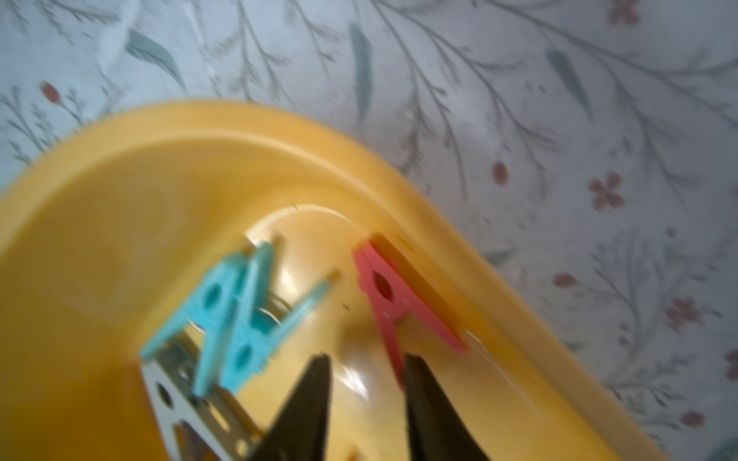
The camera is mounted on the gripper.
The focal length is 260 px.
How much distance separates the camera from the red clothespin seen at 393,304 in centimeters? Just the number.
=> 9.6
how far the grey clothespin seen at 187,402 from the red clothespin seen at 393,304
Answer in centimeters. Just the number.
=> 9.1
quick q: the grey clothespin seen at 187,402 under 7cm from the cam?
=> No.
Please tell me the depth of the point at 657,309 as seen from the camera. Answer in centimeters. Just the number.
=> 10.7
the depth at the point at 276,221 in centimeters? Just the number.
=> 10.4
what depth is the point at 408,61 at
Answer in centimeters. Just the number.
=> 9.9
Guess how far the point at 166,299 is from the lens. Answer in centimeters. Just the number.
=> 10.6
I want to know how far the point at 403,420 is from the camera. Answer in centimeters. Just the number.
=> 11.4
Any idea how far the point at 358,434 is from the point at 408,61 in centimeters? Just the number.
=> 14.8
